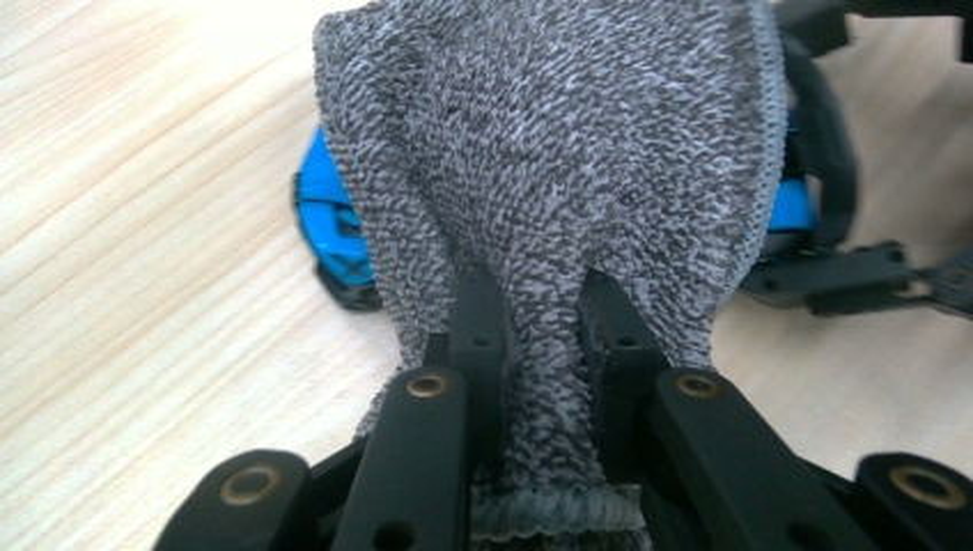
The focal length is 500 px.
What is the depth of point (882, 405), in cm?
14.4
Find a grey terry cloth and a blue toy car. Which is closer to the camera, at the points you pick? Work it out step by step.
Grey terry cloth: pixel (556, 129), depth ≈ 10.7 cm
Blue toy car: pixel (329, 223), depth ≈ 13.6 cm
Depths: 10.7 < 13.6
Closer: grey terry cloth
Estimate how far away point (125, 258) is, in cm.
15.1
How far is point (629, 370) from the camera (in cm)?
7.4
